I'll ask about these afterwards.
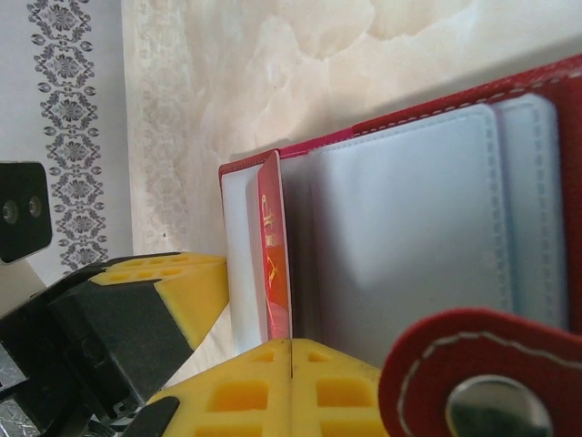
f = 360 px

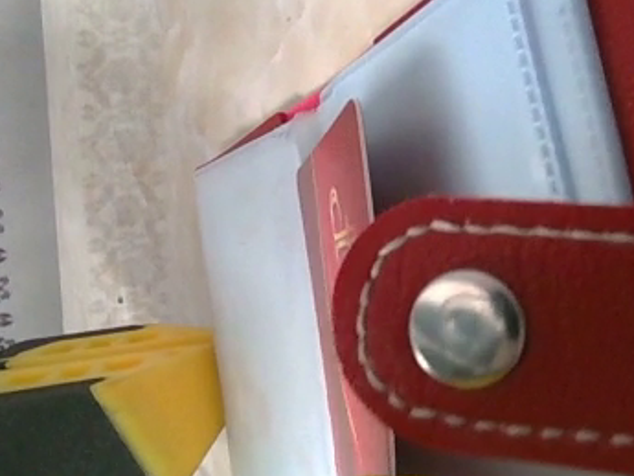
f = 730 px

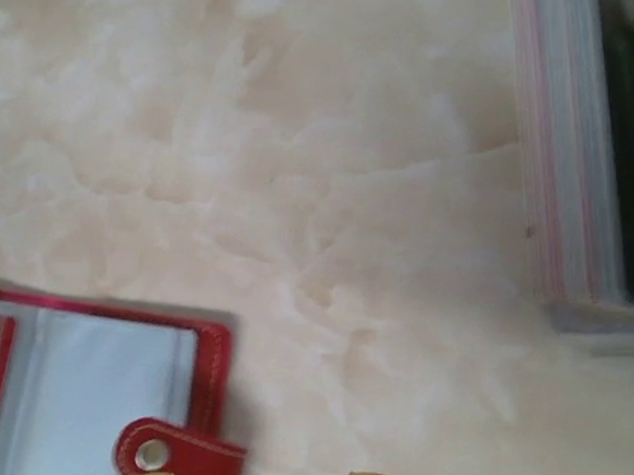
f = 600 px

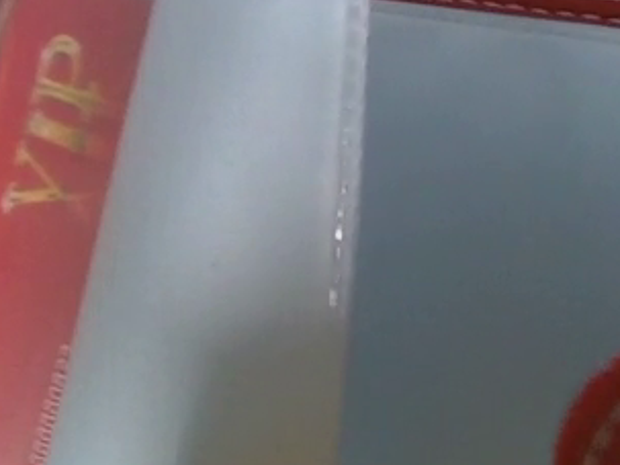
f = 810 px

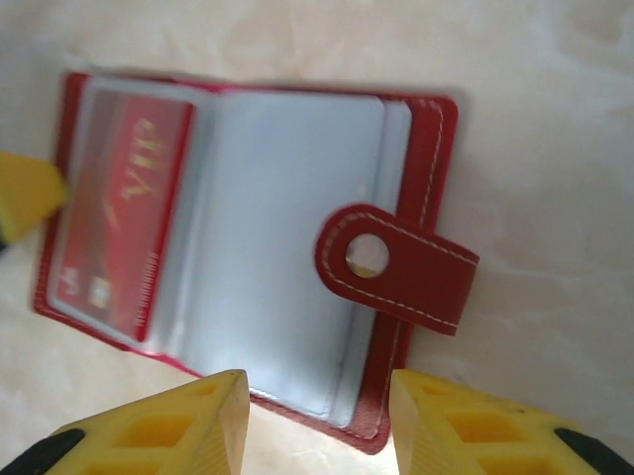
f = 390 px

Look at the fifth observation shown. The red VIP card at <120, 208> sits 0.143 m from the camera.
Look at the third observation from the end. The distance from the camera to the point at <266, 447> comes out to 0.202 m.
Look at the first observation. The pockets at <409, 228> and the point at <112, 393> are 0.156 m apart.
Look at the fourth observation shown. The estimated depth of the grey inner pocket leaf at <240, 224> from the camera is 0.094 m.
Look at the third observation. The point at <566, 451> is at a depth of 0.186 m.
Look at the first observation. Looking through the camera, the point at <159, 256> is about 0.196 m away.
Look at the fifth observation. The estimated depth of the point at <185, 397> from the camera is 0.076 m.
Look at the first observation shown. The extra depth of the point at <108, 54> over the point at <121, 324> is 0.362 m.
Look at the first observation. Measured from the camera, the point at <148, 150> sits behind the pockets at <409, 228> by 0.302 m.
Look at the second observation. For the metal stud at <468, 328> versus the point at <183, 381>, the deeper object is the point at <183, 381>.
